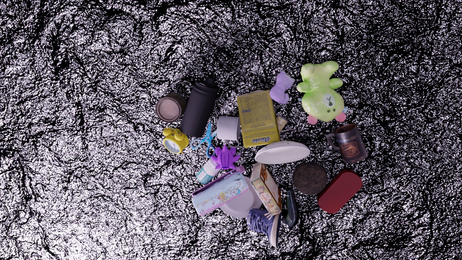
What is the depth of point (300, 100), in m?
1.089
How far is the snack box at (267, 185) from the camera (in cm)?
114.0
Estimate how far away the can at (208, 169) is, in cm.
119.9
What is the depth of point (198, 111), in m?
1.072
